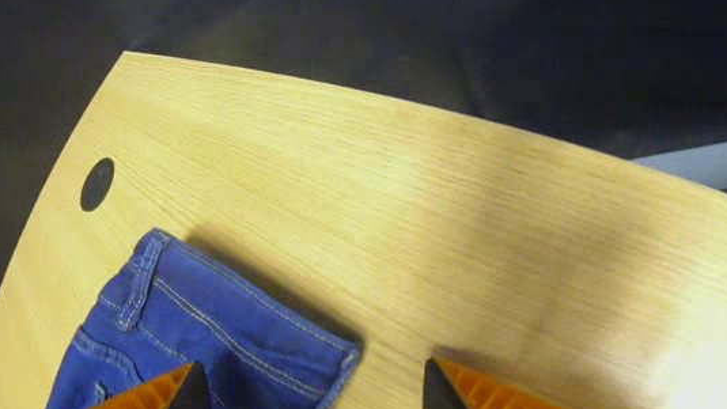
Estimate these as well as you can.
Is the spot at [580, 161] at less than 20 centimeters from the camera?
Yep
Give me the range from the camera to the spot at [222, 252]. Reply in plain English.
It's roughly 21.0 centimeters from the lens.
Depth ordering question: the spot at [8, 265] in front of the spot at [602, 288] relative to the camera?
Nope
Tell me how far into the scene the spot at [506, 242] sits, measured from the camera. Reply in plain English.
Close to 14.1 centimeters.
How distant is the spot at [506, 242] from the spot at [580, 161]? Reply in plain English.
The distance is about 4.0 centimeters.
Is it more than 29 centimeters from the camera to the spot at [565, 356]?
Nope
